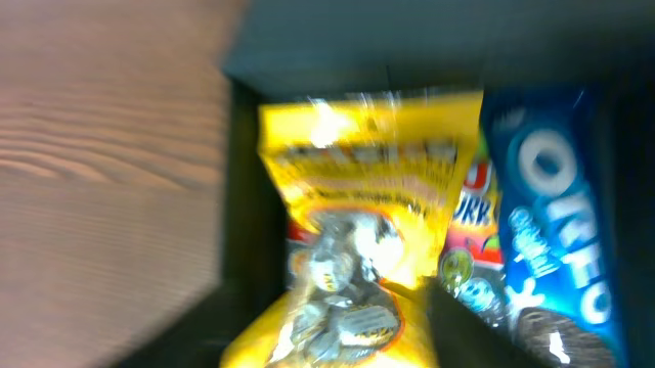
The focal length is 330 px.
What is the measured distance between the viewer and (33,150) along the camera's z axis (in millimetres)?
306

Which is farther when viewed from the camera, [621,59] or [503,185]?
[503,185]

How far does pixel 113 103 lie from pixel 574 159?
0.33 m

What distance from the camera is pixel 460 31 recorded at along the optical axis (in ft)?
0.44

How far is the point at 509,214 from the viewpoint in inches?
6.43

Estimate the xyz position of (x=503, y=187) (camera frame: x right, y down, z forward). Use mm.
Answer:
(90, 3, 166)

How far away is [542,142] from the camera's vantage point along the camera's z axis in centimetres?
15.6

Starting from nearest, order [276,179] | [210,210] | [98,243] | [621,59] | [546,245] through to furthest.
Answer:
[621,59]
[546,245]
[276,179]
[210,210]
[98,243]

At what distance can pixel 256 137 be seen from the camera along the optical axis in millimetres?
179

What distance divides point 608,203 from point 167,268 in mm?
292

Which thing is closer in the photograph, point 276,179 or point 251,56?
point 251,56

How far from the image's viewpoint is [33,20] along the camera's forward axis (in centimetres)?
31.7

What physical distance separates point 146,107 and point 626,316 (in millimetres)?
343

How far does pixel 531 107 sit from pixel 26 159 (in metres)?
0.41

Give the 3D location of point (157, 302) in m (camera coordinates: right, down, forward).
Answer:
(-0.131, 0.094, 0.258)

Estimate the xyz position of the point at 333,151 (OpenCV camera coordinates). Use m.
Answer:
(0.005, -0.017, 0.181)

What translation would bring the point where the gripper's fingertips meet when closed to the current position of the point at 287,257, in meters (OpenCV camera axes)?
(-0.024, 0.014, 0.124)

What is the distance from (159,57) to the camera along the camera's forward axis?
0.27 metres

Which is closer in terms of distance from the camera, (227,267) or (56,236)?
(227,267)

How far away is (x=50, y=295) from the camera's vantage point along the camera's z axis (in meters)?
0.29

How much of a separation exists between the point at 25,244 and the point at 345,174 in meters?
0.32

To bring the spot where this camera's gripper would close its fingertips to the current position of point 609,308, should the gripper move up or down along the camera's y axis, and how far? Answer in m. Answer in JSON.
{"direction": "down", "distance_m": 0.021}

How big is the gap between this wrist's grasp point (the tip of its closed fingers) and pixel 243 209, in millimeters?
89

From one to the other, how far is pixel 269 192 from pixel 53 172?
0.777 ft

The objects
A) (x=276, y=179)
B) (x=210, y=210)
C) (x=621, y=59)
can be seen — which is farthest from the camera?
(x=210, y=210)

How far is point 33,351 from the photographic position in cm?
29.0

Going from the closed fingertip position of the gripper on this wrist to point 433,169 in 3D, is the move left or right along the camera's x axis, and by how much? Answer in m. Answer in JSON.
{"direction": "right", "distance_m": 0.055}
